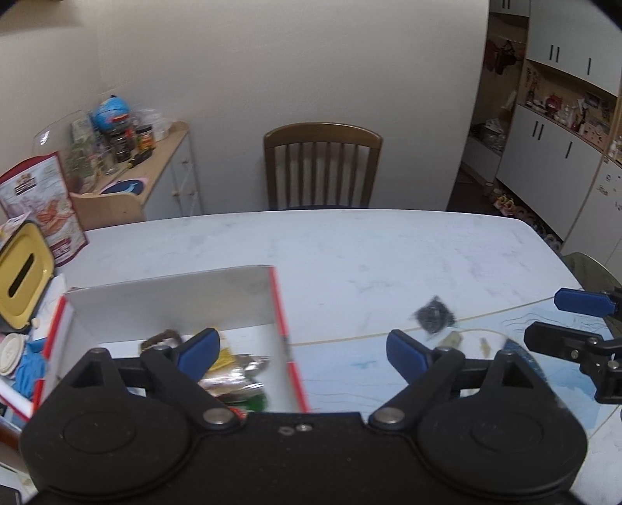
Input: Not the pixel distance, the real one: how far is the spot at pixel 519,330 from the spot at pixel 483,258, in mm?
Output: 178 mm
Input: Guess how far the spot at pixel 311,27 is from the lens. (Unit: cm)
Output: 78.6 cm
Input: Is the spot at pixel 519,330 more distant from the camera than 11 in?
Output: yes
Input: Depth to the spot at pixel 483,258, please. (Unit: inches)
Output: 20.0 in
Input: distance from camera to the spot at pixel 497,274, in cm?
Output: 47.6 cm
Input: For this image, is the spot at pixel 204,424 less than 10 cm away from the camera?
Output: yes
